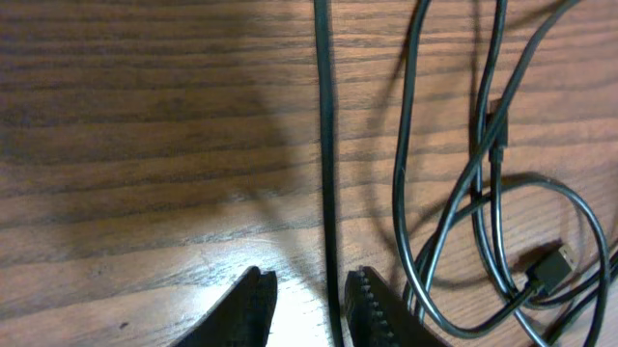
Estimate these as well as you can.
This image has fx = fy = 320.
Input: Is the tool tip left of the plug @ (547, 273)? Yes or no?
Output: Yes
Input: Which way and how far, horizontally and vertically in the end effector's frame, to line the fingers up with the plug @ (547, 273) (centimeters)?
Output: 14 centimeters to the right; 6 centimeters down
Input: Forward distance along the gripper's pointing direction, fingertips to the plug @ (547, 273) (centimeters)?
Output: 6 centimeters
